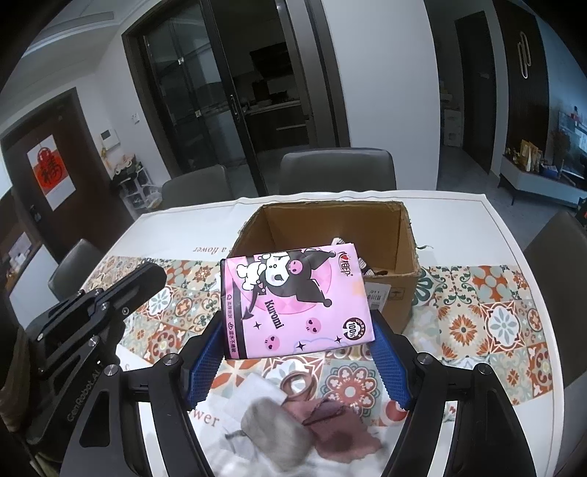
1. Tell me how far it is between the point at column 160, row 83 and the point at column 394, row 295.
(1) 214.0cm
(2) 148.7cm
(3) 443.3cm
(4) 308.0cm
1
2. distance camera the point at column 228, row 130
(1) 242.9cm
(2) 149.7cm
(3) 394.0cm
2
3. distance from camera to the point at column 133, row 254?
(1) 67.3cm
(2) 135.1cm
1
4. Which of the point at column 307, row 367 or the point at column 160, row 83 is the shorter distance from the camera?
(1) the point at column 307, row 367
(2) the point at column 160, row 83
1
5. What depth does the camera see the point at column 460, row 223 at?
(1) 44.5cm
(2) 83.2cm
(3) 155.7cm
1
